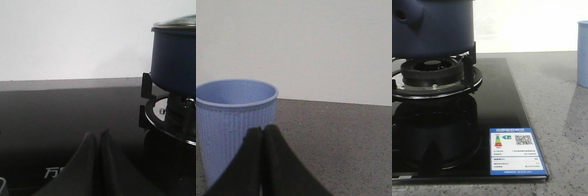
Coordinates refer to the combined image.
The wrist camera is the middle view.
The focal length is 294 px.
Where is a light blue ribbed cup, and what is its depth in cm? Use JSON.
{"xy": [234, 129], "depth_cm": 24.9}
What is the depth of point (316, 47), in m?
0.557
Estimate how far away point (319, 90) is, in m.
0.575
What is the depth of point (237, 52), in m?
0.581
